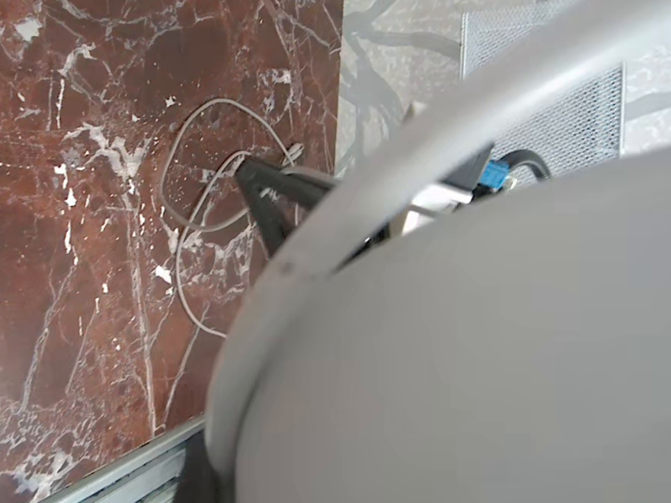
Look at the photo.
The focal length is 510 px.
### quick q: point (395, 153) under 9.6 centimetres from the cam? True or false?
true

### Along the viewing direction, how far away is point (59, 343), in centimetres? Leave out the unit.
38.3

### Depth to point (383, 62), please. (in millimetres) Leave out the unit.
864

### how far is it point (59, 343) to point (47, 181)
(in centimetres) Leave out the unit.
12.1

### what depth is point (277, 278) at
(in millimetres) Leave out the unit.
77

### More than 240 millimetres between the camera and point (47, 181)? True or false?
true

